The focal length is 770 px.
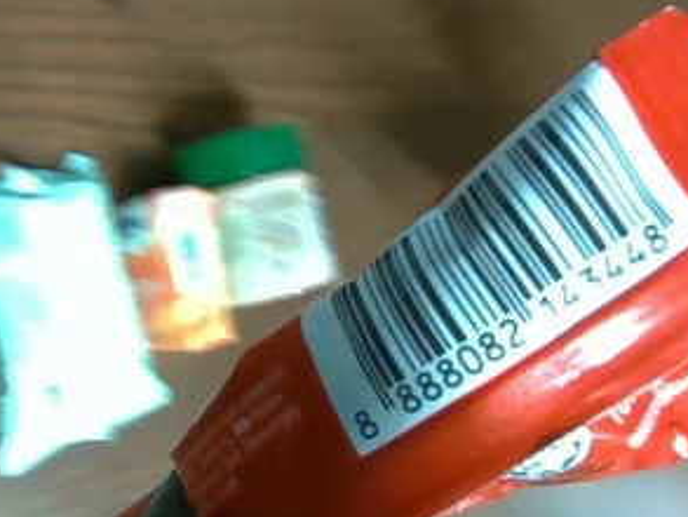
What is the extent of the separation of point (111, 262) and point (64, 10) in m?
0.135

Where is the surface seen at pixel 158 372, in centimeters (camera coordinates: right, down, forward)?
(-9.7, 5.9, 38.8)

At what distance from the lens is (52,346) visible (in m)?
0.325

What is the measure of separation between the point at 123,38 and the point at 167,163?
7.0cm

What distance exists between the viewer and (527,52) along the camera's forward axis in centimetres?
61.5

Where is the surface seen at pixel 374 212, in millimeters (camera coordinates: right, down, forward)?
(17, -29, 496)

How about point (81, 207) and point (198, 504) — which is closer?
point (198, 504)

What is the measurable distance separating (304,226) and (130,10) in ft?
0.501

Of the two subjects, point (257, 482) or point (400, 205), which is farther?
point (400, 205)

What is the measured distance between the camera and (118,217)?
0.368 metres

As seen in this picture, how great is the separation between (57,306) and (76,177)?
0.065 metres

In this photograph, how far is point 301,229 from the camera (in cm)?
37.3

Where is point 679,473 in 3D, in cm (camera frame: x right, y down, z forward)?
(27.4, 17.8, 68.2)

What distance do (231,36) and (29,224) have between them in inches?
6.96

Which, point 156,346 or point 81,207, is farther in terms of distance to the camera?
point 156,346

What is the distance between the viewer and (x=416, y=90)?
20.97 inches

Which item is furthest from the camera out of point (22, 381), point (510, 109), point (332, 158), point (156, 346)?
point (510, 109)

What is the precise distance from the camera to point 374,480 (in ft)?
0.253

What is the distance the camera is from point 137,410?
369 millimetres

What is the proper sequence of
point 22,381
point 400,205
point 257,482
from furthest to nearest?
1. point 400,205
2. point 22,381
3. point 257,482

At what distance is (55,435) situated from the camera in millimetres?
331

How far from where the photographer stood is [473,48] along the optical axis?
0.574m

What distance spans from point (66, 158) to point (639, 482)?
514 mm
